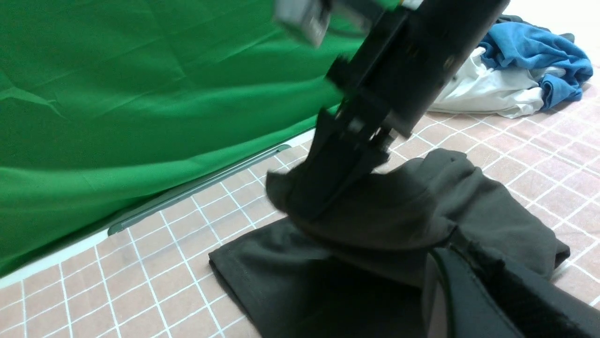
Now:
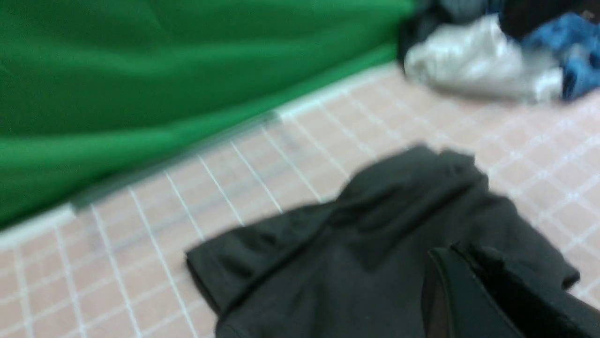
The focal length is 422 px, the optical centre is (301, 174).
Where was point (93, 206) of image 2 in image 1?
[127, 228]
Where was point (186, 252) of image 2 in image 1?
[209, 254]
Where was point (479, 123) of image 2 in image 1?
[469, 136]
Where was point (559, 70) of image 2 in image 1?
[538, 87]
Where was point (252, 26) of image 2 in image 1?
[260, 67]
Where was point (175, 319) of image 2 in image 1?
[199, 312]
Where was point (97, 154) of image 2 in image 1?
[131, 181]
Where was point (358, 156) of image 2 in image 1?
hidden
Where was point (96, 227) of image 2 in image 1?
[130, 243]
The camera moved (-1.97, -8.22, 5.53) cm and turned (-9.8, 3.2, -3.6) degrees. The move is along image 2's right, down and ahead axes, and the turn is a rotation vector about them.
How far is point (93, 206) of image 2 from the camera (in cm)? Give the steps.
Same point in image 1: (127, 228)
Lens distortion: small
Without the rotation = (127, 228) rotated by (9.8, -3.2, 3.6) degrees = (99, 144)
Shift in y = 144 - 206 = -62 px
Pixels from centre = 144 - 174 = -30 px
Depth = (focal length × move down - pixels from centre × move ahead) / shift = (422 × (-8.22) - (-30) × 5.53) / (-62) = (-3468.84 - (-165.9)) / (-62) = -3302.94 / (-62) = 53.3 cm
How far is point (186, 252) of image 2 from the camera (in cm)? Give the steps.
Same point in image 1: (209, 254)
Lens distortion: small
Without the rotation = (209, 254) rotated by (9.8, -3.2, 3.6) degrees = (183, 175)
Shift in y = 175 - 252 = -77 px
Pixels from centre = 175 - 174 = 1 px
Depth = (focal length × move down - pixels from centre × move ahead) / shift = (422 × (-8.22) - 1 × 5.53) / (-77) = (-3468.84 - 5.53) / (-77) = -3474.37 / (-77) = 45.1 cm
